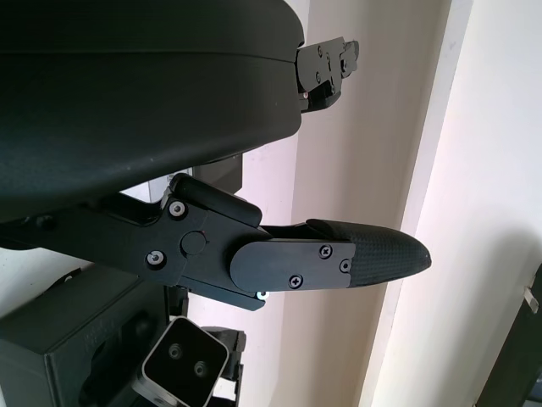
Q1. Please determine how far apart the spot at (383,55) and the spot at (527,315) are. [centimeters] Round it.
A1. Approximately 38 cm.

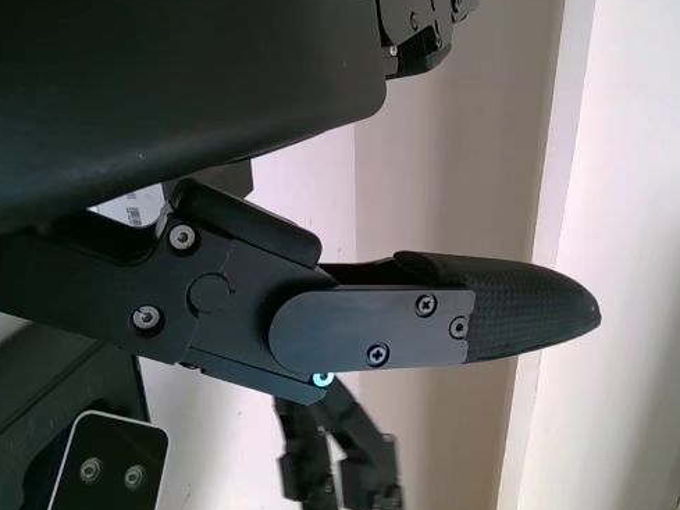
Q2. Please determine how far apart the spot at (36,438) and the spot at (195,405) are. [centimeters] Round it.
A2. Approximately 14 cm.

